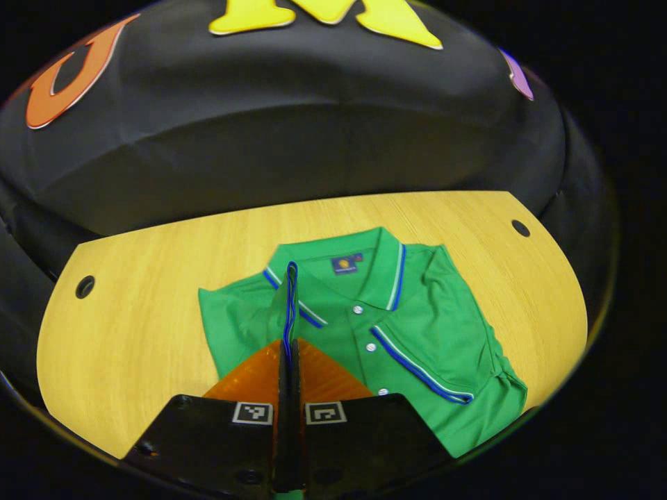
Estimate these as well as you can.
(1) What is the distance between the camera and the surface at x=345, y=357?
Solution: About 17.9 cm.
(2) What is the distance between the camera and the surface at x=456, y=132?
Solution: About 28.9 cm.
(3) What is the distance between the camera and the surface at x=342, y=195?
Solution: About 35.9 cm.
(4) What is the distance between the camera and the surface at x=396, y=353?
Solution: About 17.8 cm.
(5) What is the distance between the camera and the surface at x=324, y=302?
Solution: About 22.0 cm.
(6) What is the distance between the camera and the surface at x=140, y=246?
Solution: About 26.0 cm.
